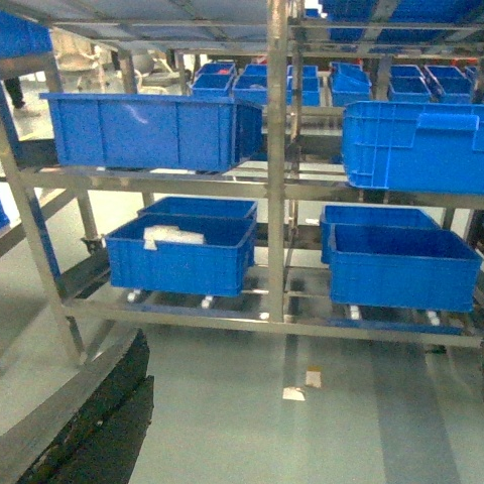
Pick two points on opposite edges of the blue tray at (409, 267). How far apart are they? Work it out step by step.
Physical size: about 42.2 cm
Edges: (331, 262), (477, 273)
Size in pixels = sqrt((477 - 331)^2 + (273 - 262)^2) = 146 px
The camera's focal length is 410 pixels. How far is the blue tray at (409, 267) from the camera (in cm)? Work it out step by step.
Depth = focal length * physical size / size in pixels = 410 * 42.2 / 146 = 118.5 cm
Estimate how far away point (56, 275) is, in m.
1.183
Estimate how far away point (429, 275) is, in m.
1.188
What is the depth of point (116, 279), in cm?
128.2
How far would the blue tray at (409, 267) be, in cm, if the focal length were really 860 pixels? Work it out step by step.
Depth = focal length * physical size / size in pixels = 860 * 42.2 / 146 = 248.6 cm
